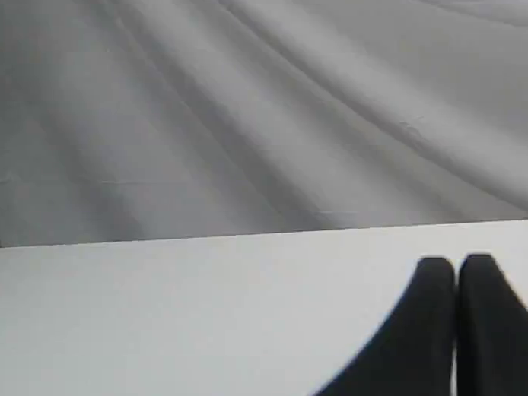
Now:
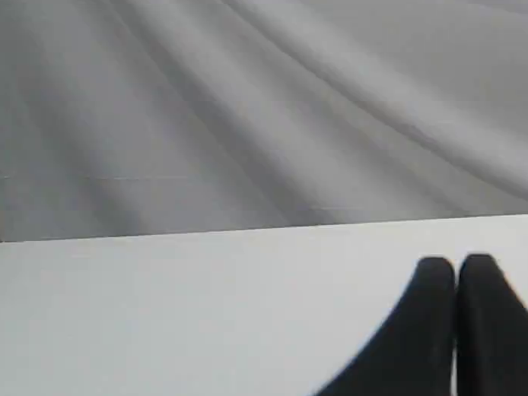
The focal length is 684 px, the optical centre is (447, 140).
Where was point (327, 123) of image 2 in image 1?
[327, 127]
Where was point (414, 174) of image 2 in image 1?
[413, 178]
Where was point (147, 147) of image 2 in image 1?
[147, 152]
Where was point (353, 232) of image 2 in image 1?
[354, 237]
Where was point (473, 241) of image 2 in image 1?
[473, 243]
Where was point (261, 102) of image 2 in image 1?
[261, 107]
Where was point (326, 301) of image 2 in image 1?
[328, 306]
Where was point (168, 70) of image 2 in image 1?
[168, 74]
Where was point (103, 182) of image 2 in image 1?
[102, 186]
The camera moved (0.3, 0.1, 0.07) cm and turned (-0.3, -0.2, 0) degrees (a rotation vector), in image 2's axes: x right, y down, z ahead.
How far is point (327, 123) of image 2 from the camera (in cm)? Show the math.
In image 1: (327, 127)
Lens distortion: small
With the camera's turn undone = (327, 127) rotated by (0.3, 0.2, 0) degrees = (329, 123)
Shift in x = 329 - 327 = 2 px, too small to triangulate
Depth by eye ~ 124.6 cm
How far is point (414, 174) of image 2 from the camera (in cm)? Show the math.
In image 1: (413, 178)
Lens distortion: small
With the camera's turn undone = (413, 178) rotated by (0.3, 0.2, 0) degrees = (415, 174)
Shift in x = 415 - 414 = 1 px, too small to triangulate
Depth by eye ~ 129.2 cm
